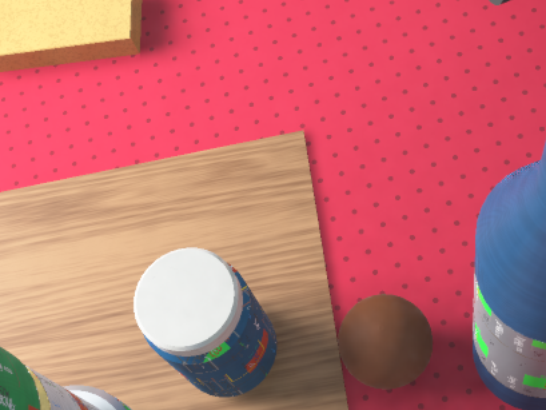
how much farther the spot at column 222, row 139 is than the ball near column 385, row 341	14.0 cm.
farthest of the spot at column 139, row 299 and the spot at column 339, row 90	The spot at column 339, row 90.
greater camera distance (the spot at column 0, row 4, the spot at column 230, row 307)	The spot at column 0, row 4.
the spot at column 271, row 361 depth value	58.1 cm.
the spot at column 203, row 112 range from camera	68.2 cm.
